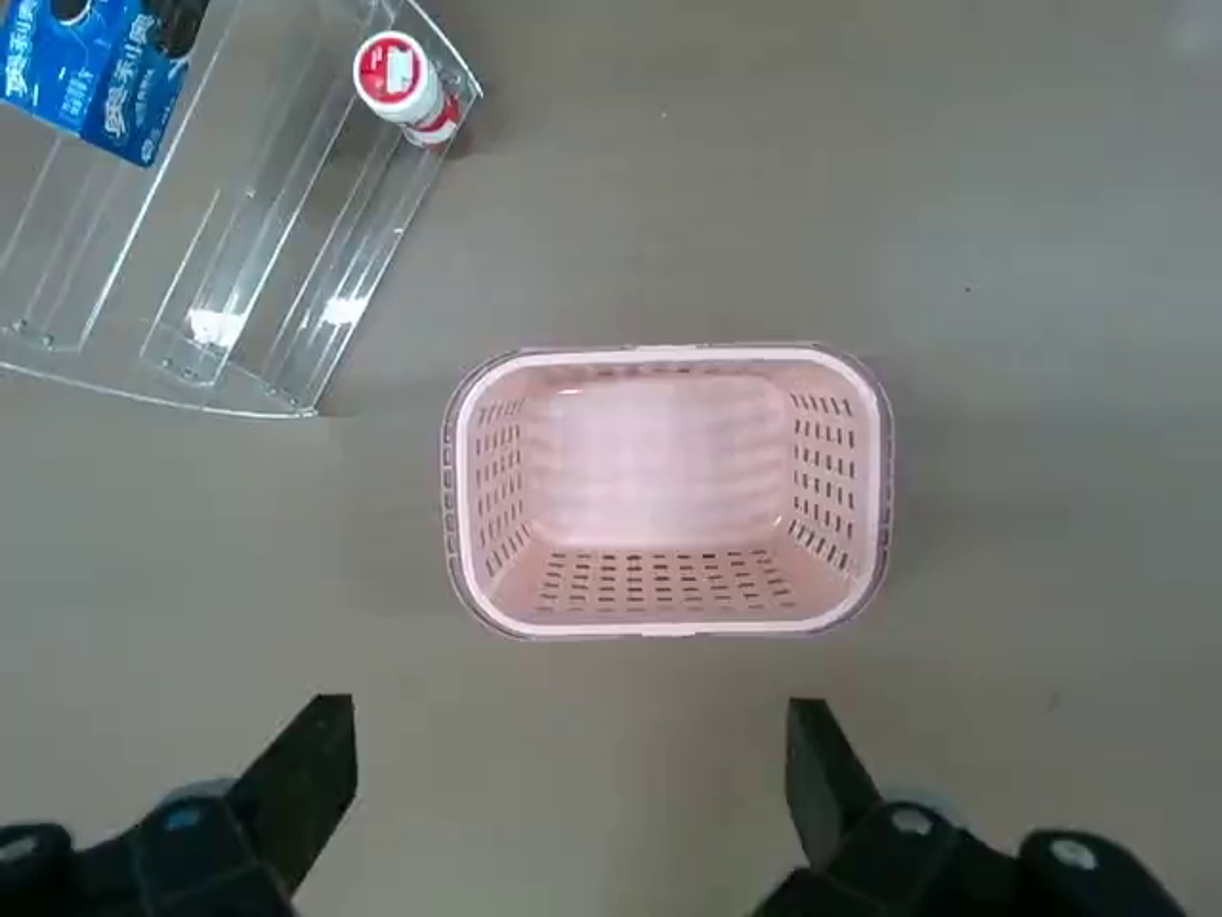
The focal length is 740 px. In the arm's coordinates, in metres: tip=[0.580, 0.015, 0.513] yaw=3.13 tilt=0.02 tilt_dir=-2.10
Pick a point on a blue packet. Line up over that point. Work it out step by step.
Blue packet: pixel (96, 67)
Spot straight below the gripper: (610, 461)
Offset right in the picture ~ -0.260 m
Offset up in the picture ~ 0.233 m
Picture right, in the arm's axes = (cos(yaw), sin(yaw)) = (cos(3.13), sin(3.13)) = (-1.000, 0.012)
Picture up, in the arm's axes = (-sin(yaw), cos(yaw)) = (-0.012, -1.000)
Move = offset right * picture right + offset up * picture up = -0.260 * (-1.000, 0.012) + 0.233 * (-0.012, -1.000) = (0.257, -0.236) m
Goal = tip + move = (0.580, 0.015) + (0.257, -0.236) = (0.837, -0.221) m
Distance to move = sqrt(0.257**2 + (-0.236)**2) = 0.349 m
Lined up already (within 0.02 m)? 0.349 >= 0.02, so no
